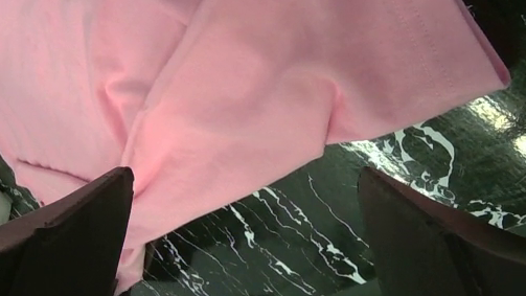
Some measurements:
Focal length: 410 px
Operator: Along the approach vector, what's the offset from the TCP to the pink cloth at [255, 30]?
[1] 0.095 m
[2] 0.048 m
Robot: 1
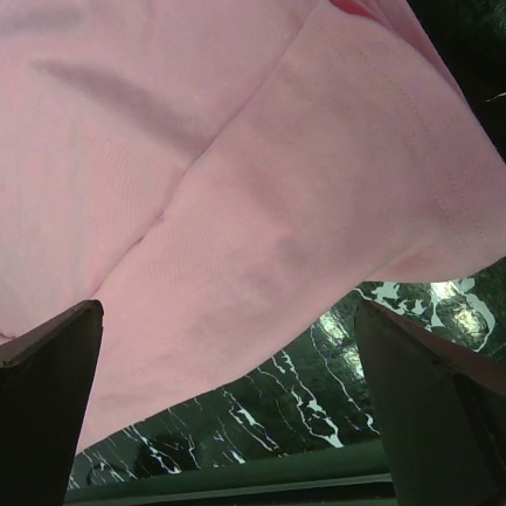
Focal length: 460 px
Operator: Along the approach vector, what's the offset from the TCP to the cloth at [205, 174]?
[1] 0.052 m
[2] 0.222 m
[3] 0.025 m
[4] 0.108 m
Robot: 4
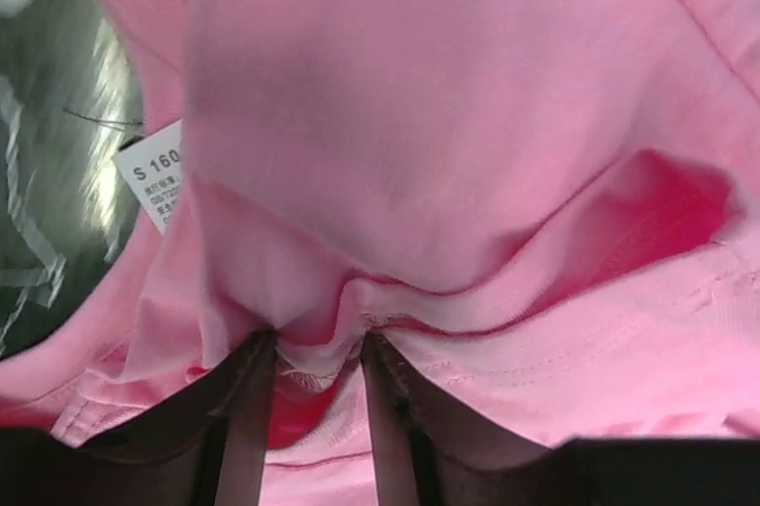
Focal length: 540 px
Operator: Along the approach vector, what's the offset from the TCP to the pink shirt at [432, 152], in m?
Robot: 0.016 m.
